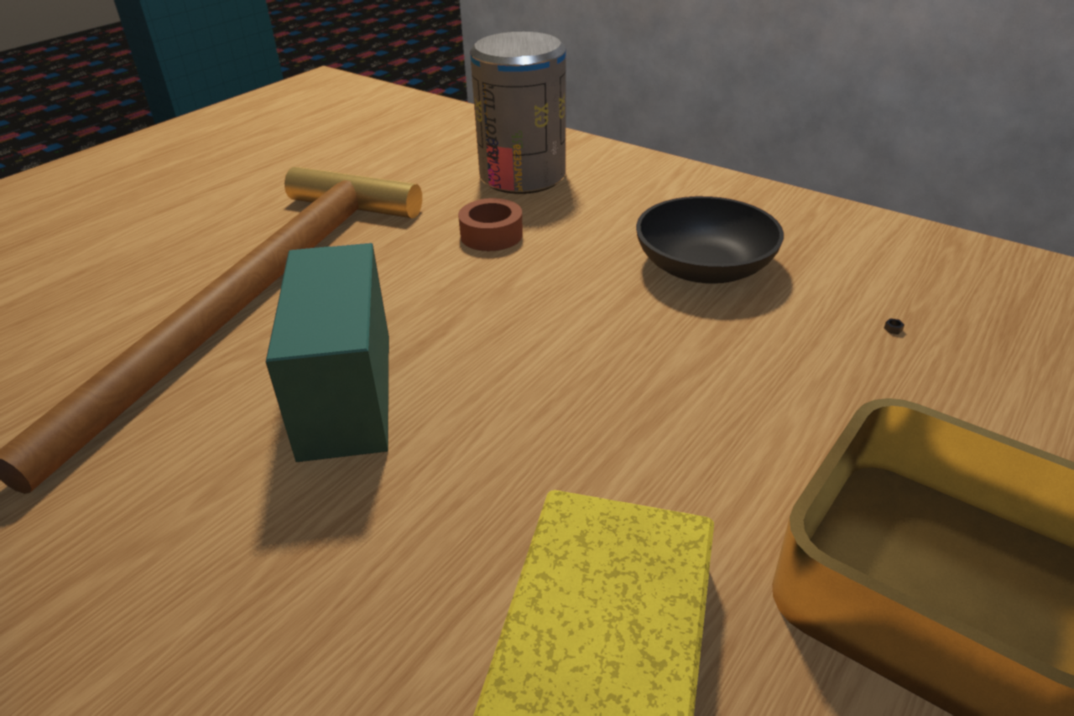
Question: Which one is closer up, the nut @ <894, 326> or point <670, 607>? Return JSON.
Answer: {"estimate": "point <670, 607>"}

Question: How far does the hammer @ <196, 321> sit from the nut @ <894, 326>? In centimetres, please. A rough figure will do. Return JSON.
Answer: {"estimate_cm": 42}

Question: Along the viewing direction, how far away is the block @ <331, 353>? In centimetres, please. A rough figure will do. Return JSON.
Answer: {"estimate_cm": 37}

